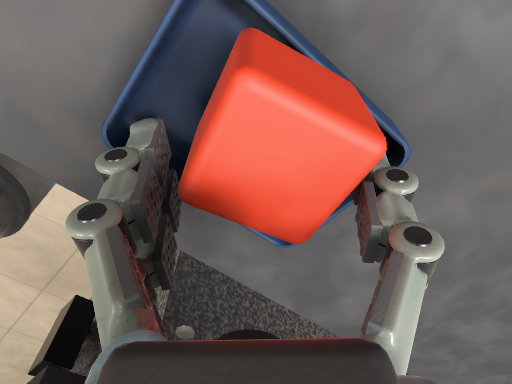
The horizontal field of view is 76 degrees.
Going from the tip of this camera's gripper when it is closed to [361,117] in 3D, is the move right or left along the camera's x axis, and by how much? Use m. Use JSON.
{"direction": "right", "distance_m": 0.029}

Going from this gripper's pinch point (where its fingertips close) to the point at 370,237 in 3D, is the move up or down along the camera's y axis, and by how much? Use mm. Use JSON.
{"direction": "down", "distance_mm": 26}

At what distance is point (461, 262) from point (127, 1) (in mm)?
264

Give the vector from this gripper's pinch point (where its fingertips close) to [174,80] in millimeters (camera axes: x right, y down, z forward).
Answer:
(-40, -40, 6)

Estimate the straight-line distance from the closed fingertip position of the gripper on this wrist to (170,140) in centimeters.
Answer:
5.6

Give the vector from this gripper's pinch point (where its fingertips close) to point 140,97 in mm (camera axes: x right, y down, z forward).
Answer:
(-58, -33, 11)

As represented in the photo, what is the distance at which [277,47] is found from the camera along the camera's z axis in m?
0.107

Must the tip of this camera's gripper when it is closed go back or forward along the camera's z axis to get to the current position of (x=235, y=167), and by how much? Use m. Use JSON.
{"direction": "back", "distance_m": 0.051}

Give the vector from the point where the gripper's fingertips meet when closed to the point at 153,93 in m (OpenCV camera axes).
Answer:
(-0.051, -0.035, 0.010)

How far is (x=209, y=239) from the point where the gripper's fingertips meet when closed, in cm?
9.9

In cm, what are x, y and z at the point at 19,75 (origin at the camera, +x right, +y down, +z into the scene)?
(-11.4, -5.6, 15.6)

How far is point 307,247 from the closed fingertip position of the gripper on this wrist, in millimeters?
105

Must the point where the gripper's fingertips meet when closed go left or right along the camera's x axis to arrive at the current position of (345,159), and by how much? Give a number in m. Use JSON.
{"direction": "right", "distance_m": 0.023}

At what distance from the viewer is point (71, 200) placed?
119.7 cm

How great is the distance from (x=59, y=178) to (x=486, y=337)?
38.2cm

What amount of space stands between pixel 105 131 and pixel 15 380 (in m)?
2.925

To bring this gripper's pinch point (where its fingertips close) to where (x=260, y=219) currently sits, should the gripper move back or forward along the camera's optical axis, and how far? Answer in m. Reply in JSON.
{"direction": "back", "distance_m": 0.038}

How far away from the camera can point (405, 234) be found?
95 millimetres

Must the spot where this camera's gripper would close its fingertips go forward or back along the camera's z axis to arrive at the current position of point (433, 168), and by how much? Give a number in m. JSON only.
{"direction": "forward", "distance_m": 0.041}

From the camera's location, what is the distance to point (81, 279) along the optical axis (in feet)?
4.914
